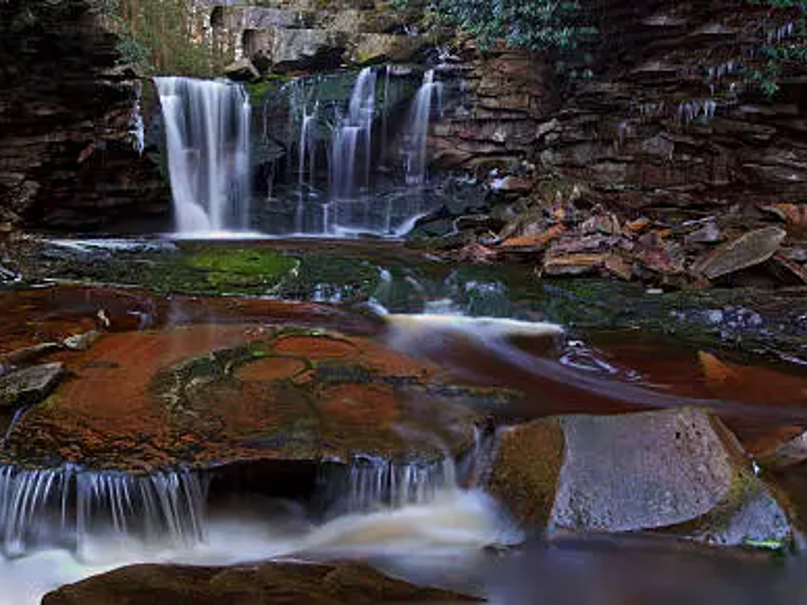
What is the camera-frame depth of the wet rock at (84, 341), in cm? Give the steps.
Edge pixels: (61, 343), (102, 333)
True size across the line of sight ~ 37.9 cm
Apparent size = sqrt((102 - 61)**2 + (343 - 333)**2) = 42 px
Focal length ~ 770 px
Distance = focal length * true size / apparent size = 770 * 37.9 / 42 = 694.8 cm
